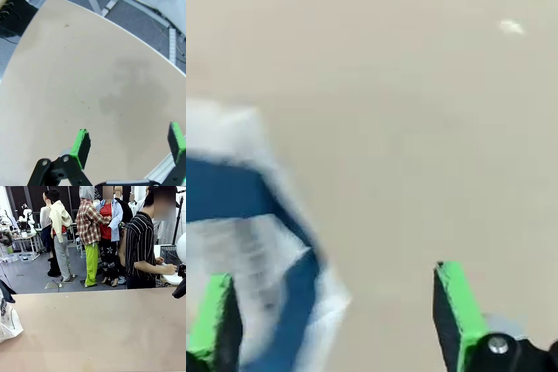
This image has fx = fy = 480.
<question>How far are the spot at pixel x=525, y=206 and the spot at pixel x=532, y=279 from each other?
[a] 16.2 centimetres [b] 5.3 centimetres [c] 9.2 centimetres [d] 28.4 centimetres</question>
<answer>c</answer>
<question>What depth does the camera see the spot at pixel x=525, y=206 at?
[a] 55.9 centimetres [b] 28.0 centimetres</question>
<answer>a</answer>
<question>Checking: how far is the spot at pixel x=224, y=36 from my camera right now?
[a] 106.7 centimetres [b] 23.4 centimetres [c] 50.0 centimetres</question>
<answer>c</answer>
<question>Is the spot at pixel x=430, y=149 less than 27 centimetres out from the lens?
[a] No [b] Yes</question>
<answer>a</answer>
<question>How far is the spot at pixel x=335, y=91 from where the picture was taken?
[a] 33.5 centimetres [b] 21.6 centimetres [c] 52.2 centimetres [d] 81.1 centimetres</question>
<answer>c</answer>
